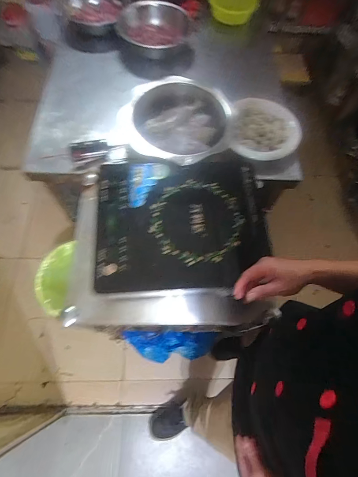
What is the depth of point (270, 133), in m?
0.758
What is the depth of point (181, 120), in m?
0.698
